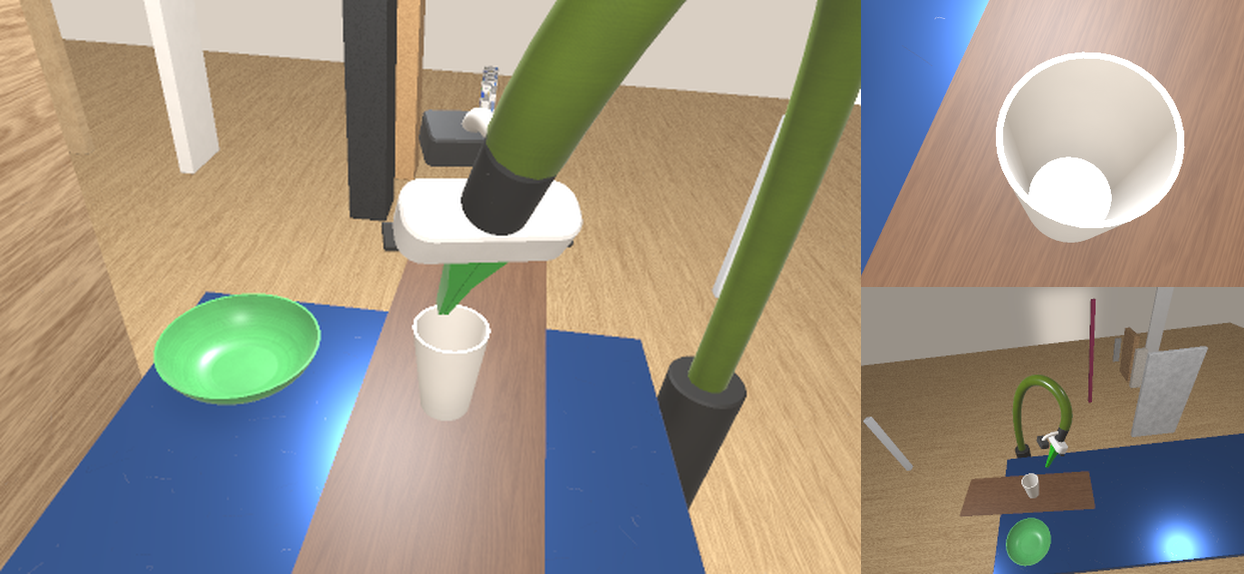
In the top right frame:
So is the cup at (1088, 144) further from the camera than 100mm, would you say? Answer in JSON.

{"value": true}

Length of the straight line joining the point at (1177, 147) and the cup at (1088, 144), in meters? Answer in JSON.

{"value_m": 0.095}

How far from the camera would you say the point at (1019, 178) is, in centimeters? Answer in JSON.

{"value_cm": 29.4}

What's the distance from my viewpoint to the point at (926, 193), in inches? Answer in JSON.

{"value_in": 13.6}

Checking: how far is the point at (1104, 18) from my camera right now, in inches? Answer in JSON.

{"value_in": 15.5}

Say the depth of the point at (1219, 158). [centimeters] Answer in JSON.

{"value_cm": 36.3}

